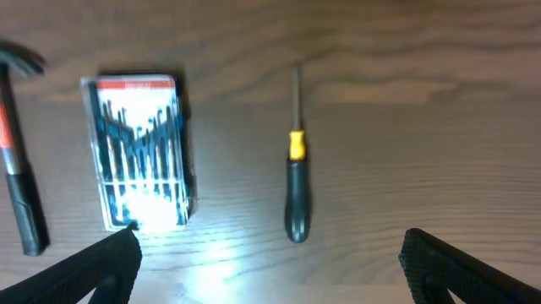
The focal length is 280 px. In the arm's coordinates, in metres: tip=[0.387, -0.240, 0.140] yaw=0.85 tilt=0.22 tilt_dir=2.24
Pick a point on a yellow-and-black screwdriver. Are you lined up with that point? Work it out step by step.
Yellow-and-black screwdriver: pixel (295, 186)
Going straight down, the gripper lands at: (262, 154)
Offset right in the image ≈ 0.028 m
Offset up in the image ≈ -0.024 m
Image right, in the arm's axes = (cos(yaw), sin(yaw)) = (cos(0.85), sin(0.85)) = (0.660, 0.751)
Image up, in the arm's axes = (-sin(yaw), cos(yaw)) = (-0.751, 0.660)
Move = offset right × image right + offset up × image up = 0.028 × (0.660, 0.751) + (-0.024) × (-0.751, 0.660) = (0.037, 0.005) m
New position = tip + move = (0.387, -0.240) + (0.037, 0.005) = (0.424, -0.235) m
Distance to move = √(0.037² + 0.005²) = 0.037 m
Lined up (within 0.02 m)? 0.037 ≥ 0.02, so no
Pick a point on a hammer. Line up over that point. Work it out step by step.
Hammer: pixel (20, 186)
Going straight down, the gripper lands at: (262, 154)
Offset right in the image ≈ -0.212 m
Offset up in the image ≈ -0.028 m
Image right, in the arm's axes = (cos(yaw), sin(yaw)) = (cos(0.85), sin(0.85)) = (0.660, 0.751)
Image up, in the arm's axes = (-sin(yaw), cos(yaw)) = (-0.751, 0.660)
Move = offset right × image right + offset up × image up = -0.212 × (0.660, 0.751) + (-0.028) × (-0.751, 0.660) = (-0.119, -0.178) m
New position = tip + move = (0.387, -0.240) + (-0.119, -0.178) = (0.268, -0.418) m
Distance to move = √((-0.119)² + (-0.178)²) = 0.214 m
Already lined up (within 0.02 m)? 0.214 ≥ 0.02, so no
